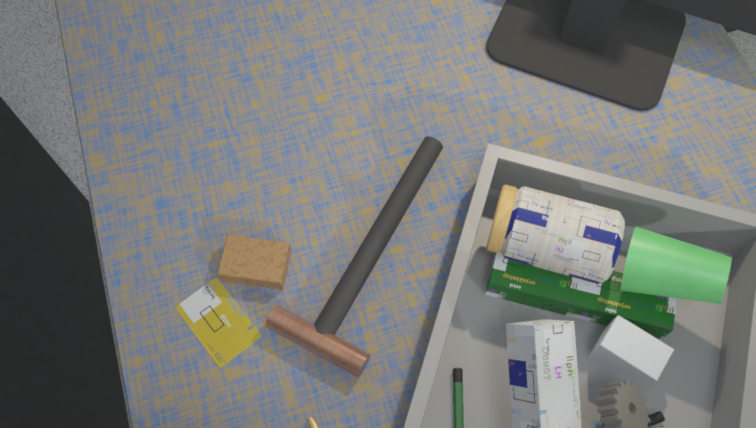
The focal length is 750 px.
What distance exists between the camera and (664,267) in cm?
70.2

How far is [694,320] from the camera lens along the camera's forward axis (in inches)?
30.91

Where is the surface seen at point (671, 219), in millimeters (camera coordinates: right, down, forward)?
(310, 6, 790)

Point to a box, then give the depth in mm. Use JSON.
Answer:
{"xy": [255, 262], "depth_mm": 797}

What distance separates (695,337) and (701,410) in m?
0.075

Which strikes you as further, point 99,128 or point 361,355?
point 99,128

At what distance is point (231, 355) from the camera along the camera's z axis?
0.779 m

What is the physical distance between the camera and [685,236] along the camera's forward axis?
2.666 ft

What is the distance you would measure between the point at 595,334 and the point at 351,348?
0.834 ft

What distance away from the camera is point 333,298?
779 mm

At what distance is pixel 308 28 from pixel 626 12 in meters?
0.404

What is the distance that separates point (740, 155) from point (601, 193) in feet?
0.687

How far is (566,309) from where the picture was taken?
30.45 inches

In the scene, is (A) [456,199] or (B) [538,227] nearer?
(B) [538,227]

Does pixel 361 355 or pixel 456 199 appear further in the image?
pixel 456 199

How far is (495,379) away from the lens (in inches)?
30.01

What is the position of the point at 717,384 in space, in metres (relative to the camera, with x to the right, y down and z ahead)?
(0.341, 0.172, 0.753)

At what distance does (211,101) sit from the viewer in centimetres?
91.2
